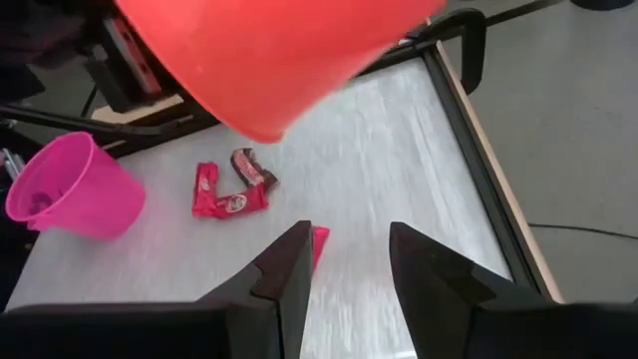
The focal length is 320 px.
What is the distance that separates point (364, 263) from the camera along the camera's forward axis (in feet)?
1.192

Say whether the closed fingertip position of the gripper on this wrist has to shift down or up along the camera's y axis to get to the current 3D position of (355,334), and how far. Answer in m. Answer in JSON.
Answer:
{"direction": "down", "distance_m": 0.139}

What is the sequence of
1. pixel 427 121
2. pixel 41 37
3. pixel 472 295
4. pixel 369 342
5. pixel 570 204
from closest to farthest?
pixel 472 295 < pixel 41 37 < pixel 369 342 < pixel 427 121 < pixel 570 204

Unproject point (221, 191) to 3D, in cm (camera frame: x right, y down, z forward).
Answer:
(-14.8, 1.8, 49.0)

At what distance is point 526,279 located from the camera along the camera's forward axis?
0.961 feet

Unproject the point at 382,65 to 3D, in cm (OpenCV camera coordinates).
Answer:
(10.0, -18.2, 50.8)

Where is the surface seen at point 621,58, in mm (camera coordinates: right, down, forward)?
(1209, -488, 1279)

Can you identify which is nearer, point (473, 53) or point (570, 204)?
point (473, 53)

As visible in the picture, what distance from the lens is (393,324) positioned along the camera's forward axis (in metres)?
0.321

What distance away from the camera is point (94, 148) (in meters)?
0.455

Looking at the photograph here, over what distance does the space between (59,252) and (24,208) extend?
0.382ft

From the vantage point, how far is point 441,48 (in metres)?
0.470

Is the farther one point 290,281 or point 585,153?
point 585,153

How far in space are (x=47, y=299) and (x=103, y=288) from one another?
0.108 meters

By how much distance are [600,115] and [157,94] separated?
5.035 feet

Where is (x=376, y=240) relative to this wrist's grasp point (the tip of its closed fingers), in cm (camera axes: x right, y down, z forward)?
(5.5, 5.1, 26.4)

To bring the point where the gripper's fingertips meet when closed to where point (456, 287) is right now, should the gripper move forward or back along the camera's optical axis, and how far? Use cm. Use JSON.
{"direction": "back", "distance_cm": 4.4}

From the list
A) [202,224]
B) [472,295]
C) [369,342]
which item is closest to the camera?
[472,295]

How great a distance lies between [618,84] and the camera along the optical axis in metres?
1.228

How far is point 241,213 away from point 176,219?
0.379 ft

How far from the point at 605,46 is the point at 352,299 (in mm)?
1662

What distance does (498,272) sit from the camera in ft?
1.027

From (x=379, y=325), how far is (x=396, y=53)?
0.385 metres

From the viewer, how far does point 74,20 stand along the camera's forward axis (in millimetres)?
194

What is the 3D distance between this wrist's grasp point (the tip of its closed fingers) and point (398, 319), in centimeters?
25.4

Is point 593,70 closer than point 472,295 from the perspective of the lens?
No

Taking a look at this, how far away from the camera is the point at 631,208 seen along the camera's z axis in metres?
1.011
